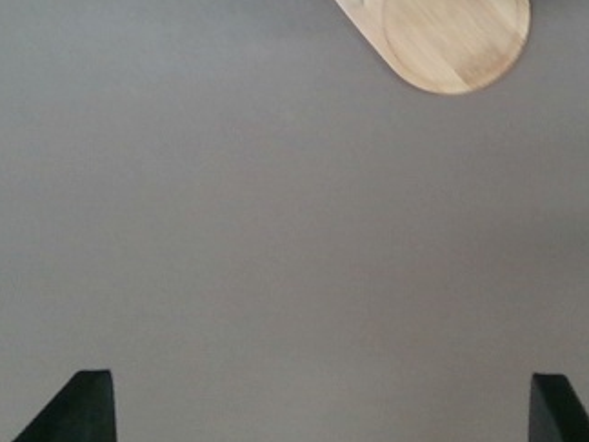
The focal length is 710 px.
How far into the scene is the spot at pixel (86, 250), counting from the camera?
approximately 70.6 centimeters
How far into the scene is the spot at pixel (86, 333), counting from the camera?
approximately 72.5 centimeters
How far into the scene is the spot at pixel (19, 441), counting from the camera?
approximately 13.1 centimeters
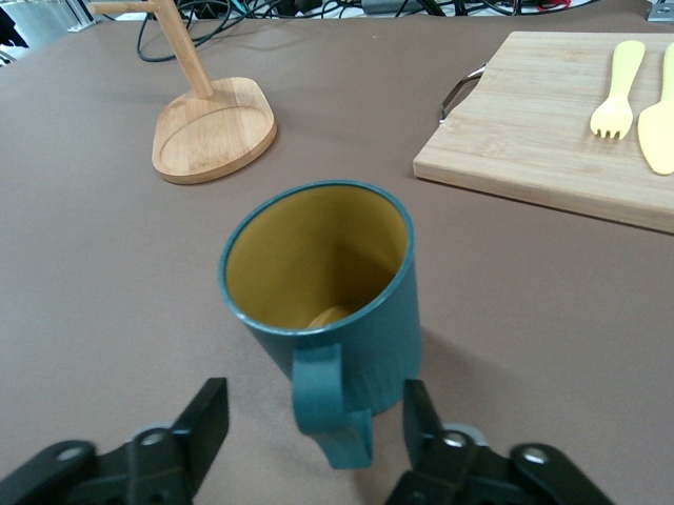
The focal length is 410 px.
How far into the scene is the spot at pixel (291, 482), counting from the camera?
approximately 20.1 centimeters
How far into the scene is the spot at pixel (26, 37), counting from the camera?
approximately 93.8 centimeters
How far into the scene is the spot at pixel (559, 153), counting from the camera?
approximately 29.3 centimeters
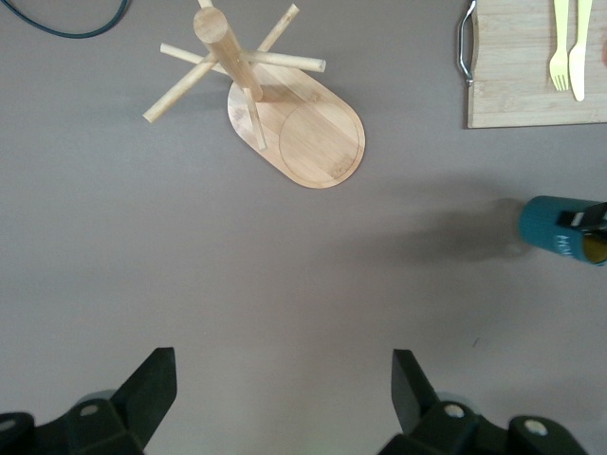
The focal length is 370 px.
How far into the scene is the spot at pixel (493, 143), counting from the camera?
approximately 56.7 centimeters
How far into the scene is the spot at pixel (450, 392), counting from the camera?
approximately 64.6 centimeters
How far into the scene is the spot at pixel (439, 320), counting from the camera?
approximately 62.0 centimeters
